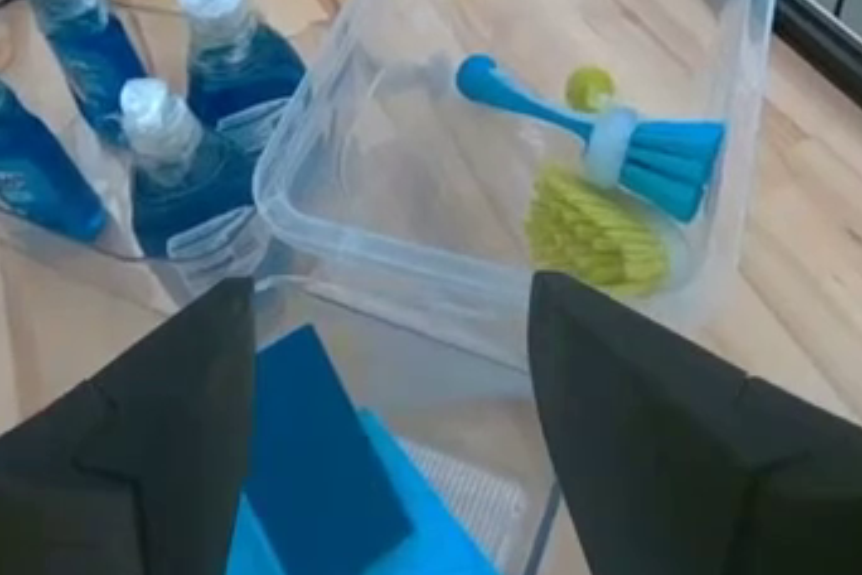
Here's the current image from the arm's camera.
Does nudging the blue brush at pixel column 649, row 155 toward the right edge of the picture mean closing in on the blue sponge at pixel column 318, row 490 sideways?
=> no
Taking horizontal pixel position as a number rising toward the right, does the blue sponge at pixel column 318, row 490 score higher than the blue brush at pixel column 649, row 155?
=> no
